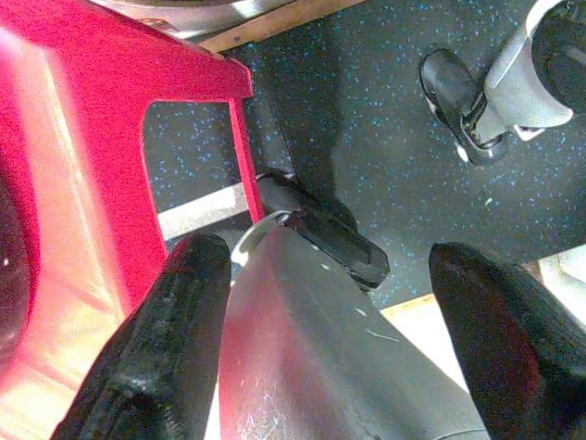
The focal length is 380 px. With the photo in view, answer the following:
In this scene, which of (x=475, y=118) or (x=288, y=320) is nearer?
(x=288, y=320)

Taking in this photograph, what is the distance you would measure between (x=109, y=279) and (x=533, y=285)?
18.7cm

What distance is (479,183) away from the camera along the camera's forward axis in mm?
628

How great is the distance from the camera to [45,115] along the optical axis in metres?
0.174

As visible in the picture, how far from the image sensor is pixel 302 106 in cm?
59.6

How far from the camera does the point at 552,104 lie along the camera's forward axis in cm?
30.3

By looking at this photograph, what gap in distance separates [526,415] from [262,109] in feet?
1.895

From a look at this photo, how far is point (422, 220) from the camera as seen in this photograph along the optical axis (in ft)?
2.117

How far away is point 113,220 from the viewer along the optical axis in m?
0.194

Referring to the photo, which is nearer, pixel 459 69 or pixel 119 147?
pixel 119 147

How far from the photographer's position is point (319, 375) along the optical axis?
0.397 ft

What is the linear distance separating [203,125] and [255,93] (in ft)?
0.318

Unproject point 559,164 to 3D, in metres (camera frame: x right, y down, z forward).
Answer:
(0.442, -0.092, 0.617)

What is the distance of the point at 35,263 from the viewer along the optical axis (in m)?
0.191

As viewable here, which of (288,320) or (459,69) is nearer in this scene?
(288,320)

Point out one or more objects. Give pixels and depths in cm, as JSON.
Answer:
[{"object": "red stool", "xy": [79, 155], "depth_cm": 18.1}]

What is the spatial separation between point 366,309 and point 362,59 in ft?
1.663

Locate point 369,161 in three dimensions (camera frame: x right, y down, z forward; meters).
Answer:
(0.127, -0.096, 0.620)
